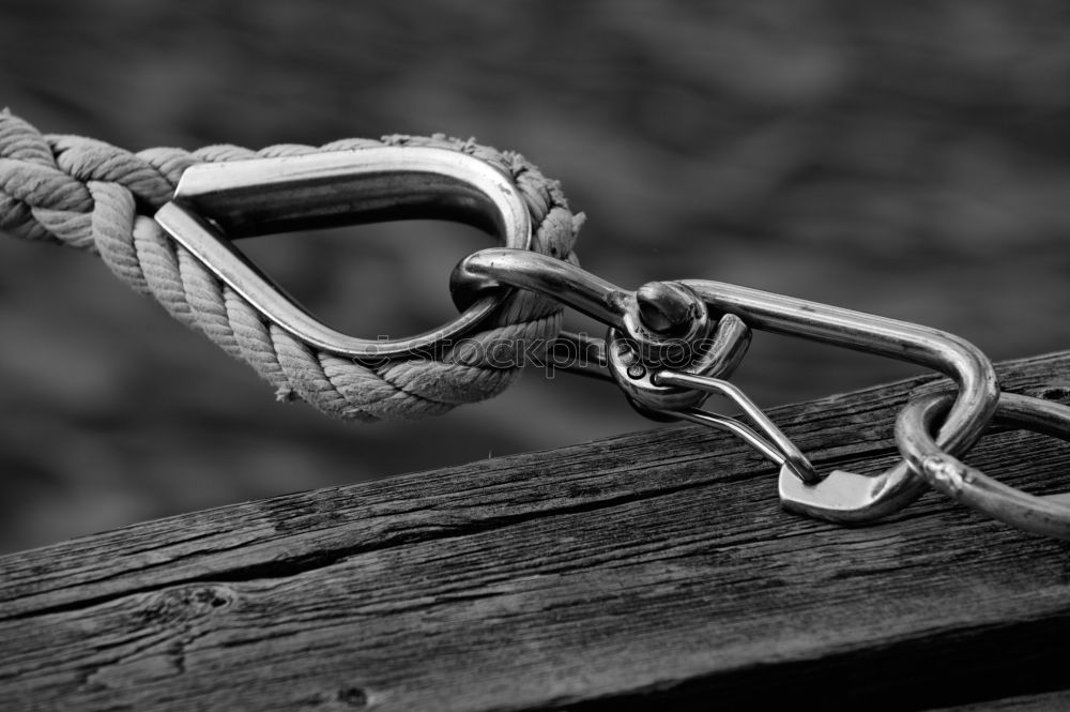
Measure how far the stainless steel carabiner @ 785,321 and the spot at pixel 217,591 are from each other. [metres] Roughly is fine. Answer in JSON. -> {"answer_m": 0.13}
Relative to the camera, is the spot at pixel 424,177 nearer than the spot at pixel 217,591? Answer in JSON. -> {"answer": false}
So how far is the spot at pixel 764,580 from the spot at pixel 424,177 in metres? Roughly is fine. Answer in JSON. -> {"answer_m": 0.13}
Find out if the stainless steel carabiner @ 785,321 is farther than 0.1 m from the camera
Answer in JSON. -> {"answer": true}
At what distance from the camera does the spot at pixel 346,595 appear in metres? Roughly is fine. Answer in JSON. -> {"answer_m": 0.30}
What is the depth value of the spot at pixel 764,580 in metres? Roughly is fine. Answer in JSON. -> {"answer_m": 0.30}
